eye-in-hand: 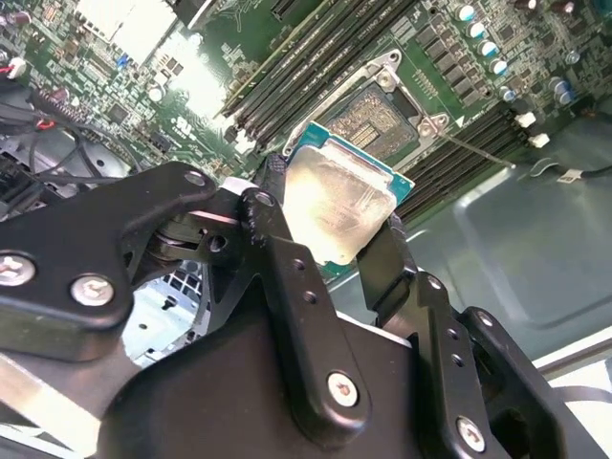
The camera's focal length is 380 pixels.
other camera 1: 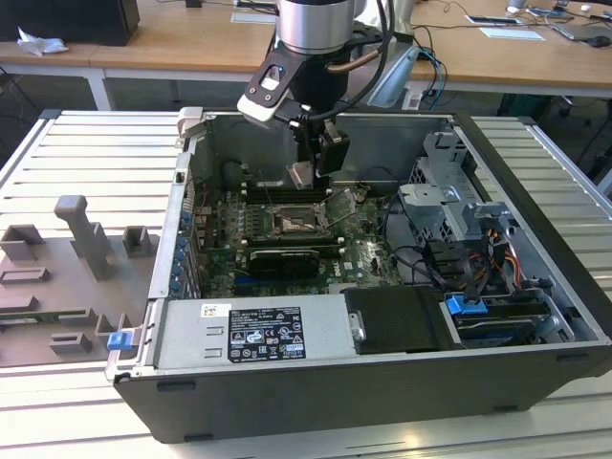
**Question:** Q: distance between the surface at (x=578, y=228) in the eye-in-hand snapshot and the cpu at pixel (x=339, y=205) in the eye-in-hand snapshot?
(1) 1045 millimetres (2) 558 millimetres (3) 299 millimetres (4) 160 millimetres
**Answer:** 4

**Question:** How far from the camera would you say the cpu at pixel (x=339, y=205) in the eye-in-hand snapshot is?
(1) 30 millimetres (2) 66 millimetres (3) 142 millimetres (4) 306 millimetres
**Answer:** 3

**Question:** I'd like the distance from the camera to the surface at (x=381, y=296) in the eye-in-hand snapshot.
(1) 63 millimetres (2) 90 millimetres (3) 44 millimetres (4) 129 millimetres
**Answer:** 4

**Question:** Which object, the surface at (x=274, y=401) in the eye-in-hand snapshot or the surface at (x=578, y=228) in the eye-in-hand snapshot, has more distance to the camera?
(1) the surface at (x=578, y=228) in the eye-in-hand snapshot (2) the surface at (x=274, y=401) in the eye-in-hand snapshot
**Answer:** 1

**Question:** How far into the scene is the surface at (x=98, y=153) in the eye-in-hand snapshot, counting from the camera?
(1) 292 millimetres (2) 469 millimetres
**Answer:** 1

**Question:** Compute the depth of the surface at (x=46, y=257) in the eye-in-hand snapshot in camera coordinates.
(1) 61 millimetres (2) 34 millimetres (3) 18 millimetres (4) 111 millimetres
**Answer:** 1

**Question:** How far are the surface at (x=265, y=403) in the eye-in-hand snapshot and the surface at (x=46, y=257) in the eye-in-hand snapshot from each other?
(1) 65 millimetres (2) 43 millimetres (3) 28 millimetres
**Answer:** 2

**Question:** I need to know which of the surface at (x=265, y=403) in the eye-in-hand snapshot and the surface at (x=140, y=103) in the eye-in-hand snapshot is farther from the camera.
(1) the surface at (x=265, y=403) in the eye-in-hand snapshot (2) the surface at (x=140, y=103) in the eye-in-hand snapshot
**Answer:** 2

